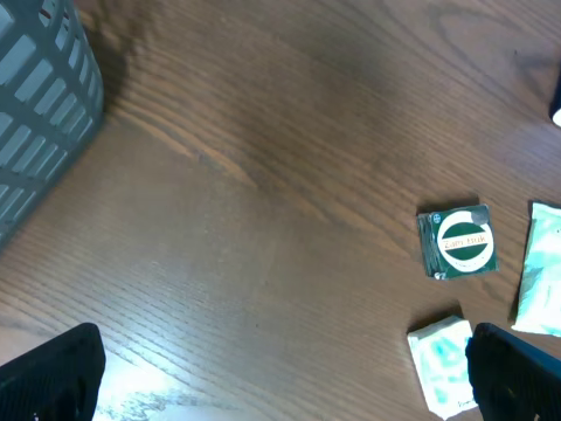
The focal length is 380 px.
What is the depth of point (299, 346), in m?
0.338
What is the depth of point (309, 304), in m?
0.344
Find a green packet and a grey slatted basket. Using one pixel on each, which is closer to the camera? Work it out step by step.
Green packet: at (457, 239), depth ≈ 34.4 cm
Grey slatted basket: at (5, 82), depth ≈ 18.3 cm
Comparison: 18.3 < 34.4
Answer: grey slatted basket
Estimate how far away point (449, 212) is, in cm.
34.8
